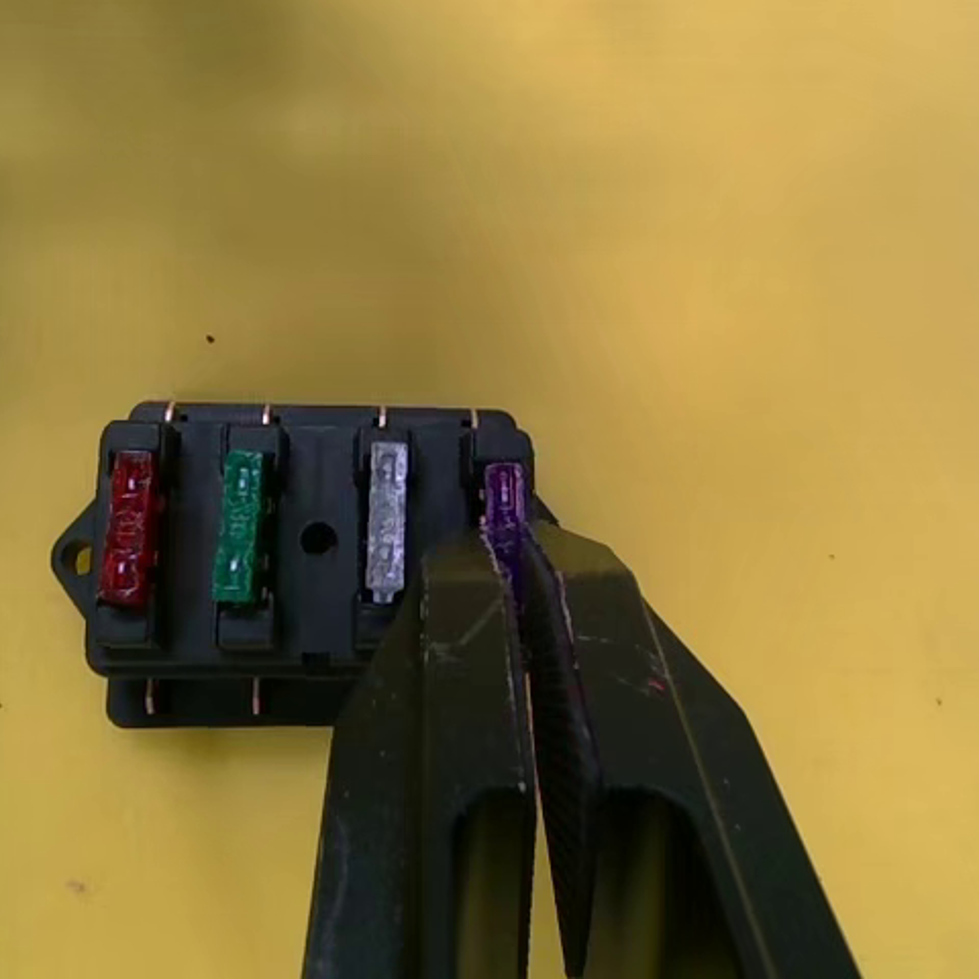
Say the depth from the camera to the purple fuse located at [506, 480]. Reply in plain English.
About 11.3 centimeters.
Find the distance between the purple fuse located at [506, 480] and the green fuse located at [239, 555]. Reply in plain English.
~4.0 centimeters
